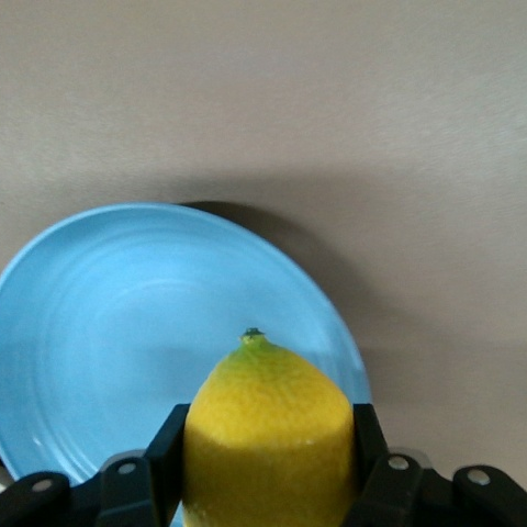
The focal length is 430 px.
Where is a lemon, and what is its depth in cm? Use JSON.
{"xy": [269, 425], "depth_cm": 11.6}
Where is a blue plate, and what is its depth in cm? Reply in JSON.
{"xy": [115, 312], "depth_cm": 21.8}
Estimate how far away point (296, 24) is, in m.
0.18
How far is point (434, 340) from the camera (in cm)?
20.0
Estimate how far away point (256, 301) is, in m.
0.20
